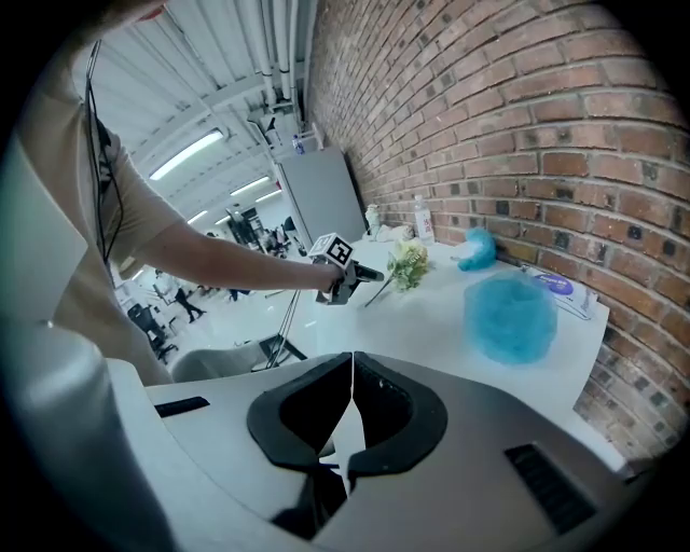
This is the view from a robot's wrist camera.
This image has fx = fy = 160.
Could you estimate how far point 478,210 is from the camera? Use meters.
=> Roughly 0.434 meters
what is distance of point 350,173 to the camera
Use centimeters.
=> Roughly 131.6 centimeters
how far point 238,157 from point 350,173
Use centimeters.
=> Roughly 291.3 centimeters
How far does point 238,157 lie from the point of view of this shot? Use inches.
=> Roughly 97.9 inches
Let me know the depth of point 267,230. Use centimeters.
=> Roughly 367.3 centimeters
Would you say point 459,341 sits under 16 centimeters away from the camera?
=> No
